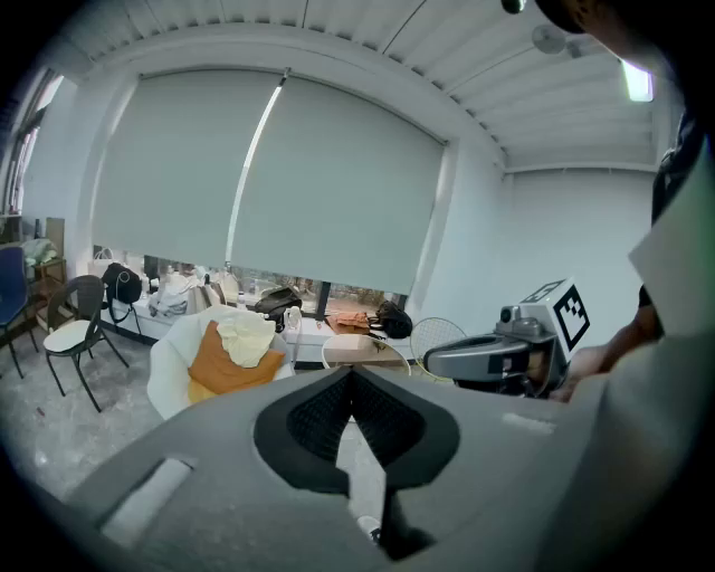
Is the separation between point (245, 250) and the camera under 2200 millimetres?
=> yes
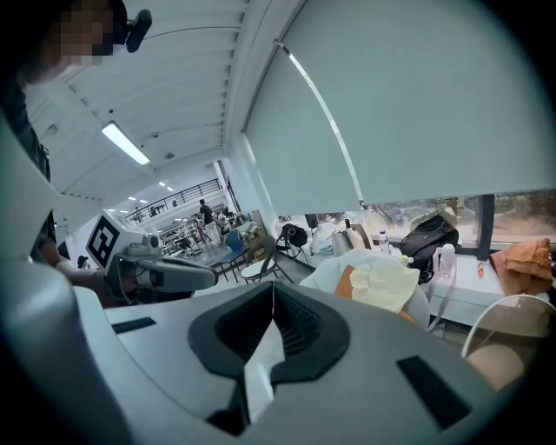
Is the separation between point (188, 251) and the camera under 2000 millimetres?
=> no
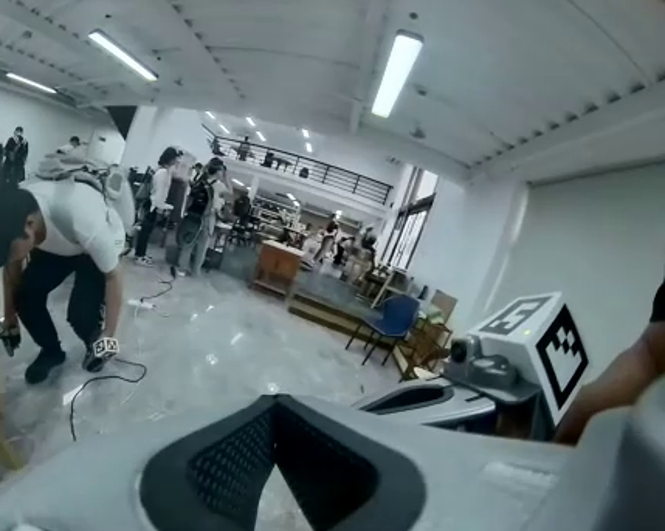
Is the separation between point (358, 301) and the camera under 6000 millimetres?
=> yes
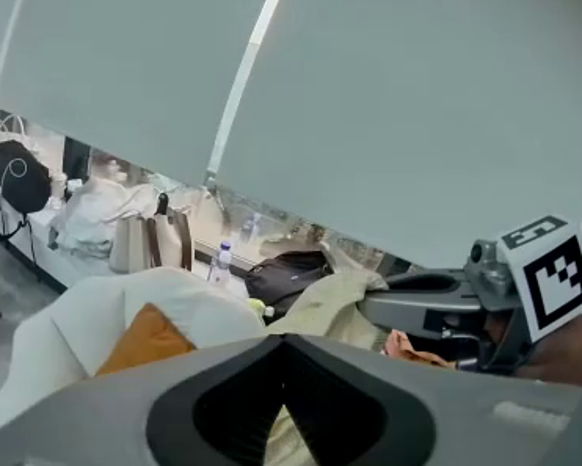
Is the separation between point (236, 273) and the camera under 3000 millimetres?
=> yes
